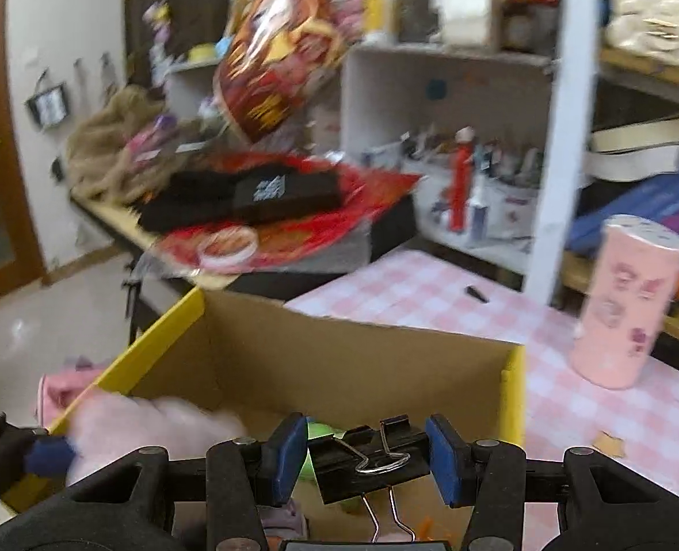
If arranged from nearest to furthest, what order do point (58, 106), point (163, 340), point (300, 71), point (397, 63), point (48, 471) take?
point (48, 471) → point (163, 340) → point (300, 71) → point (397, 63) → point (58, 106)

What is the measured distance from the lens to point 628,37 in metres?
0.33

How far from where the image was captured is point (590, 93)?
0.39 m

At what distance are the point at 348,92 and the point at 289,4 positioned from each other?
19.9 centimetres

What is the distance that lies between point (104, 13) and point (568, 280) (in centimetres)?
253.5

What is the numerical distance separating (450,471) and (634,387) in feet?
1.31

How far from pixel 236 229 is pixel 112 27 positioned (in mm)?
2156

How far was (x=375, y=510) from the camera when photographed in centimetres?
26.9

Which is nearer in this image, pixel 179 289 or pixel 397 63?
pixel 179 289

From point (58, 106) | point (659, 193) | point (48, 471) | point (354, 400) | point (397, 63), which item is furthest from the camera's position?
point (58, 106)

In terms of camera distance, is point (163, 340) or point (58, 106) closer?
point (163, 340)

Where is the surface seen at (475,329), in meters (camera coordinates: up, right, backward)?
(-0.059, 0.152, -0.463)

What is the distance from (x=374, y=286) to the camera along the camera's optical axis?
1.800ft

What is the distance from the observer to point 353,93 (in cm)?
72.7

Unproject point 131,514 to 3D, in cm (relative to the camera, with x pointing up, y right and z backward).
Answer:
(-3.9, -3.6, -5.8)

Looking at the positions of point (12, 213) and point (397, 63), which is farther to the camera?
point (12, 213)

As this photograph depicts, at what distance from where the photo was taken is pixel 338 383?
308 mm

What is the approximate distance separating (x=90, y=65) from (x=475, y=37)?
2.30 m

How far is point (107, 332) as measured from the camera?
169.7 centimetres

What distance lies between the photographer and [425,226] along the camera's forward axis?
70.9 cm

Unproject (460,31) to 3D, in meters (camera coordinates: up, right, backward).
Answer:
(0.279, 0.130, -0.416)

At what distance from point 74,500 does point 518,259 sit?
0.64 metres

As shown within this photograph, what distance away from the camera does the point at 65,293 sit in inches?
79.37
